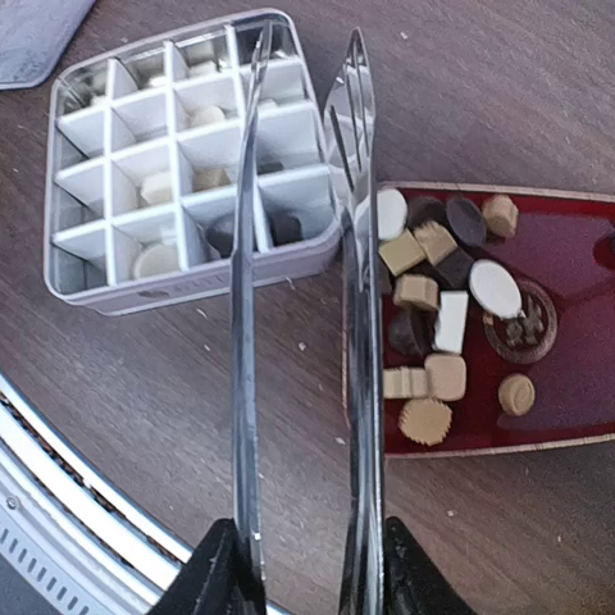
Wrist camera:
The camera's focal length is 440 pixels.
<question>To move the red tray at column 604, row 377 off the picture by the shortest route, should it be slid right or left?</question>
<answer>right</answer>
<question>Pulling the red tray at column 604, row 377 toward the side edge of the photo it's closest to: left or right?</question>
<answer>right</answer>
